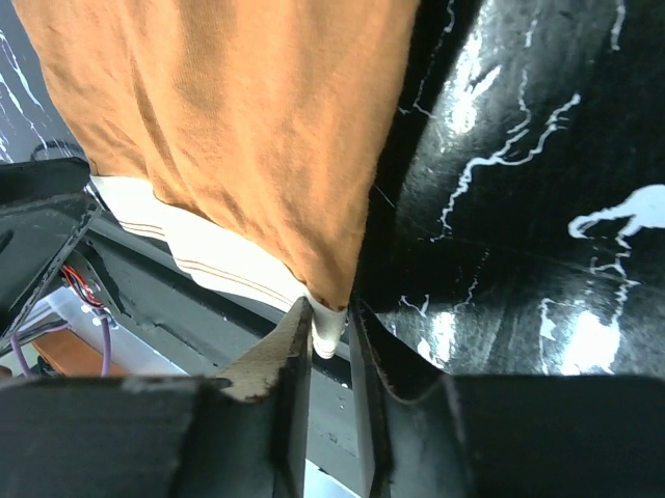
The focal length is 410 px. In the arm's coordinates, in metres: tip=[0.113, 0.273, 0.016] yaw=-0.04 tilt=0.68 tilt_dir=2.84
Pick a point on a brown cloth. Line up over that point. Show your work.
Brown cloth: at (250, 108)
Where the gripper would land: (331, 306)
Gap right in the picture ≈ -0.019 m
Gap up in the picture ≈ 0.071 m
Picture right, in the arm's axes = (cos(yaw), sin(yaw)) = (cos(-0.04), sin(-0.04)) = (0.999, -0.040)
Picture up, in the arm's axes = (-sin(yaw), cos(yaw)) = (0.040, 0.999)
Move = gap right * picture right + gap up * picture up = -0.019 * (0.999, -0.040) + 0.071 * (0.040, 0.999) = (-0.016, 0.072) m
Target = tip + move = (0.113, 0.273) + (-0.016, 0.072) = (0.097, 0.345) m
Length of the move = sqrt((-0.016)^2 + 0.072^2) = 0.074 m
Lined up before the move (within 0.02 m)? 0.074 >= 0.02, so no
